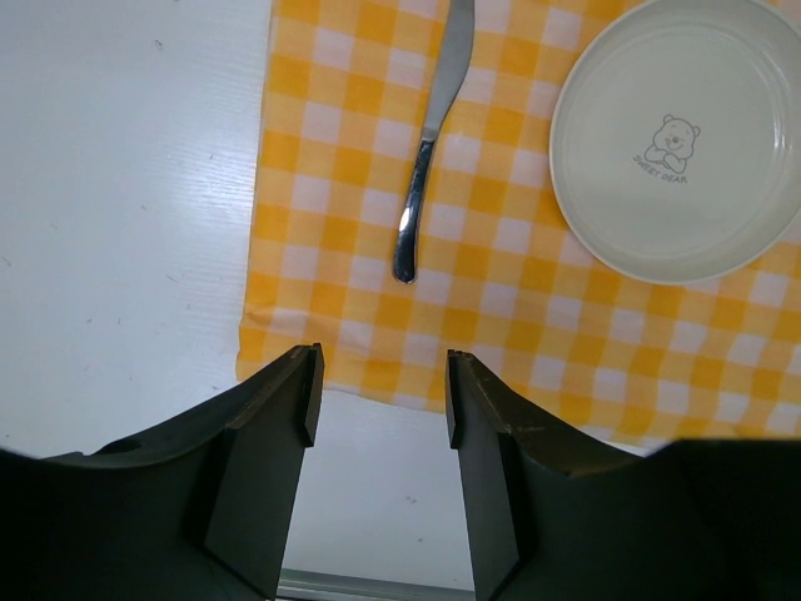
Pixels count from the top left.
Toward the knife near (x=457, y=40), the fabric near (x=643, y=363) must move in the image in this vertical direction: up.
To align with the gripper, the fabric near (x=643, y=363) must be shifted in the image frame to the left.
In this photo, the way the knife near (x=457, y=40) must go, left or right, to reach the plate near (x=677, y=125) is right.
